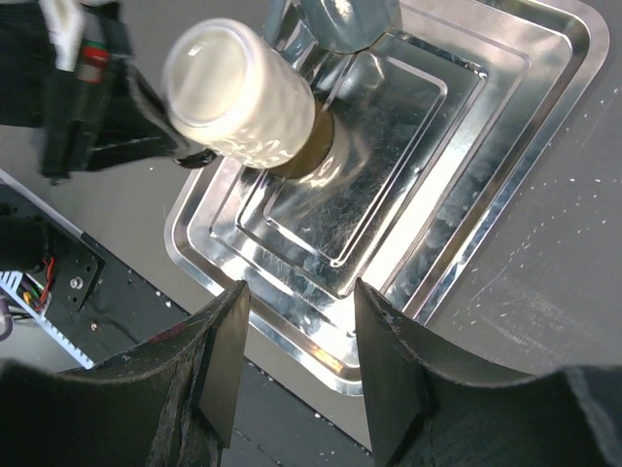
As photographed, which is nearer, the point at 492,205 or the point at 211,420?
the point at 211,420

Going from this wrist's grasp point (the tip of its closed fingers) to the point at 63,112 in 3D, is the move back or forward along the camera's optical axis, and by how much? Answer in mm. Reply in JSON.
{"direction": "forward", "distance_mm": 42}

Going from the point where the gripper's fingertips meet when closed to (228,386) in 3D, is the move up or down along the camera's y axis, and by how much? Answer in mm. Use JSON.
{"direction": "down", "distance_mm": 22}

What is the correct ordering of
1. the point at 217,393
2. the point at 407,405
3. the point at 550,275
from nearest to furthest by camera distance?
the point at 407,405, the point at 217,393, the point at 550,275

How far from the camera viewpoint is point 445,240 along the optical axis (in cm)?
30.5

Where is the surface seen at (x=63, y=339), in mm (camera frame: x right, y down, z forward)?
(-287, 119, 437)

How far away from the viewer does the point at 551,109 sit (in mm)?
282

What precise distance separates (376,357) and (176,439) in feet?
0.181

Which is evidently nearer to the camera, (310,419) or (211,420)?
(211,420)

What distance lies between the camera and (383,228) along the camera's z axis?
12.70 inches

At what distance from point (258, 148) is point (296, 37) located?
0.485ft

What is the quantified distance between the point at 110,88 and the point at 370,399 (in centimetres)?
19.4

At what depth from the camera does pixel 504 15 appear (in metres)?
0.295

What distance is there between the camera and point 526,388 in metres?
0.040

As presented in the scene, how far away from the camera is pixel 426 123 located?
31.3 cm

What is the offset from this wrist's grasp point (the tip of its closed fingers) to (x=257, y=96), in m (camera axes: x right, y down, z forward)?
(-0.030, -0.108, 0.089)

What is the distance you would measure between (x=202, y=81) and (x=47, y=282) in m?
0.340

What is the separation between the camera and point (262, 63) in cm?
24.0

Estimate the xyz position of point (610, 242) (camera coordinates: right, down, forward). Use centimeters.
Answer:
(21.5, 0.4, 26.9)

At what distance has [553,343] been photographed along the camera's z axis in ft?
0.916

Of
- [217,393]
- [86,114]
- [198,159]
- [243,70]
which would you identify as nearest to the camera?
[217,393]

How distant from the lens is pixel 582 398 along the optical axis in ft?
0.108

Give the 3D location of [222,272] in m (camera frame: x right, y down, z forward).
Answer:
(-0.087, 0.035, 0.372)

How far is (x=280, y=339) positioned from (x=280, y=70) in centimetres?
22.3

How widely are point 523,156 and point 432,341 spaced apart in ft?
0.820

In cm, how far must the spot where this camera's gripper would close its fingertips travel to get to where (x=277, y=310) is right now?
21.1

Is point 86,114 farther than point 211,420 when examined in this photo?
Yes
